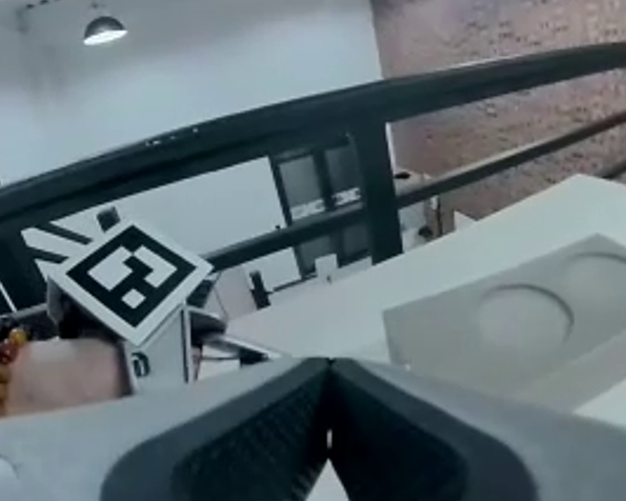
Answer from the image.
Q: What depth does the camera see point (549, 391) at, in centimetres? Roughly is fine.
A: Around 20 cm.
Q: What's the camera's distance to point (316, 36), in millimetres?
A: Point (316, 36) sits about 4905 mm away.
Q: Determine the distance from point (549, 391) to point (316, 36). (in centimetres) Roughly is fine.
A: Best guess: 581 cm.
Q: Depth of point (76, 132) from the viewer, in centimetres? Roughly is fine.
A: 441 cm.
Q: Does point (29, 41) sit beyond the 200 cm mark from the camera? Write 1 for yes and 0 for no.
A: 1
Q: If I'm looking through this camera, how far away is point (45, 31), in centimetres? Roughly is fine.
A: The depth is 370 cm.
